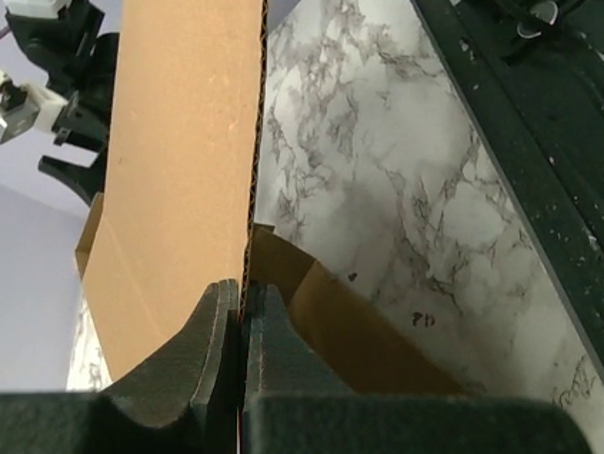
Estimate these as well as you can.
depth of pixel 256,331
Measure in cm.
The camera is 10.7 centimetres from pixel 256,331.
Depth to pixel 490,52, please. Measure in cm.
Roughly 45.0 centimetres from the viewpoint.
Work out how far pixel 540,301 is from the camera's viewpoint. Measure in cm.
The camera is 33.7 centimetres from pixel 540,301.
